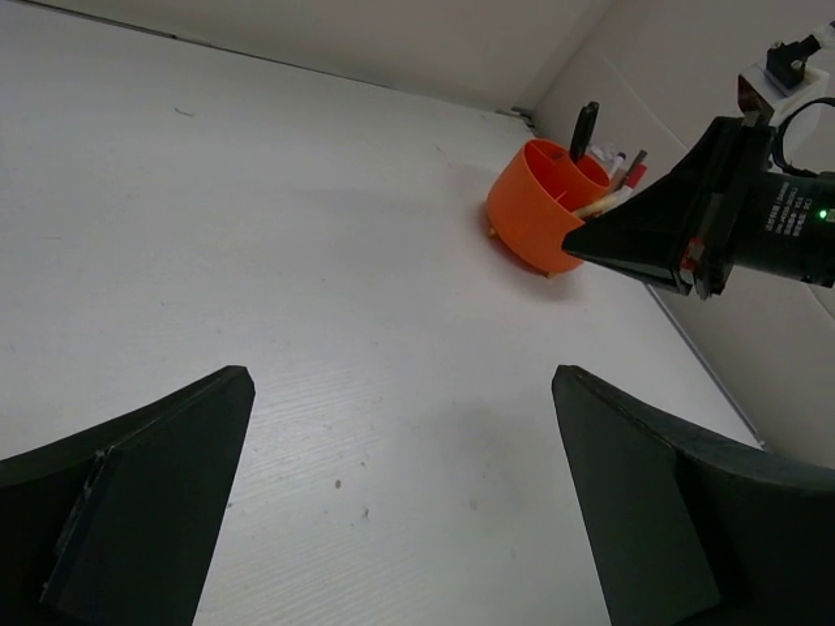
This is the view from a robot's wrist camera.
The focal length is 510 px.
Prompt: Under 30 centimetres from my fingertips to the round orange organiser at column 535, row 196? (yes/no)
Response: no

